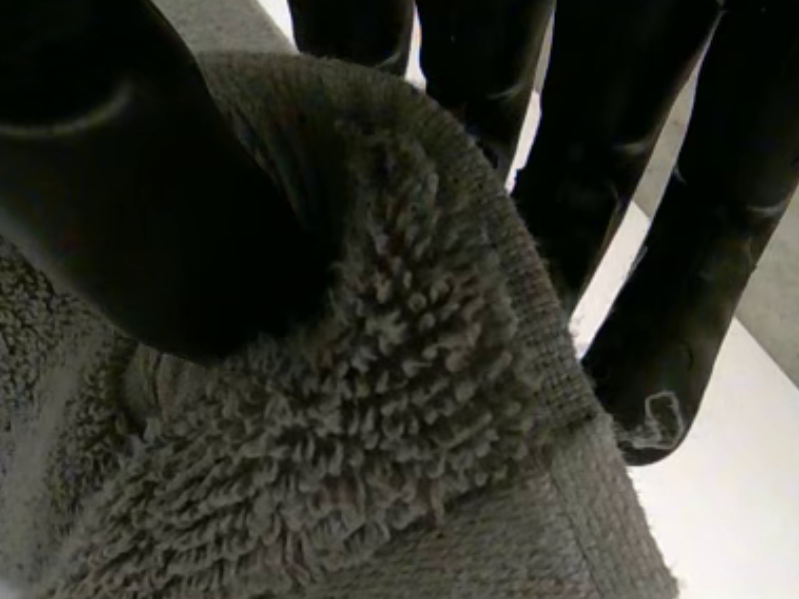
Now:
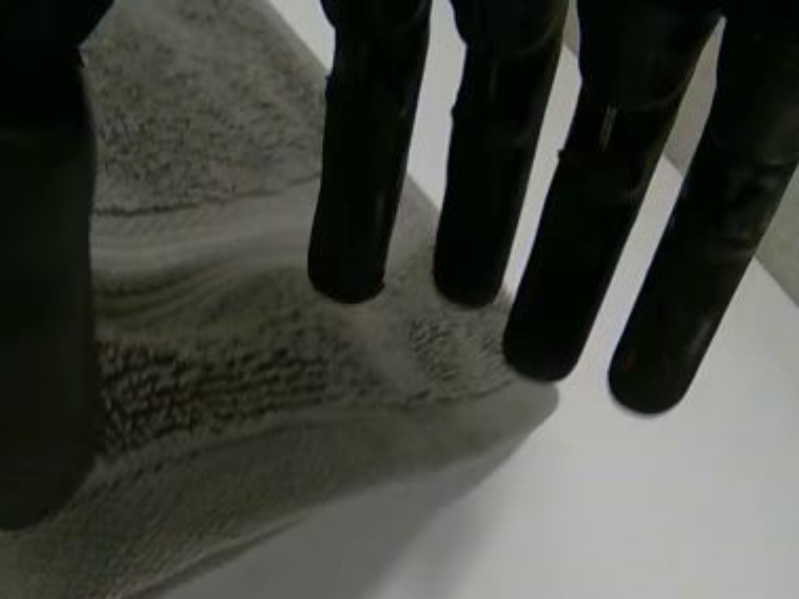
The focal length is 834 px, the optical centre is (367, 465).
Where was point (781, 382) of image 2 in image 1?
out of view
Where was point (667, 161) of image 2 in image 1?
[733, 317]
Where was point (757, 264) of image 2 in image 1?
out of view
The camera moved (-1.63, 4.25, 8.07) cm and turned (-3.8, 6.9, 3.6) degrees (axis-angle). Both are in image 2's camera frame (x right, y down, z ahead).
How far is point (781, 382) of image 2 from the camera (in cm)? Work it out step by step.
Same point in image 1: out of view, so can't triangulate
Depth ≈ 46.9 cm
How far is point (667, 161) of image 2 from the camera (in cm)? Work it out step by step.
Same point in image 1: (733, 317)
Lens distortion: small
Without the rotation = (733, 317) rotated by (3.8, -6.9, -3.6) degrees = (612, 248)
Disparity in y = 248 − 161 = 87 px
Pixels from centre = 248 − 465 = -217 px
Depth = (focal length × move down − pixels from centre × move ahead) / disparity = (834 × 4.25 − (-217) × 8.07) / 87 = (3544.5 − (-1751.19)) / 87 = 5295.69 / 87 = 60.9 cm
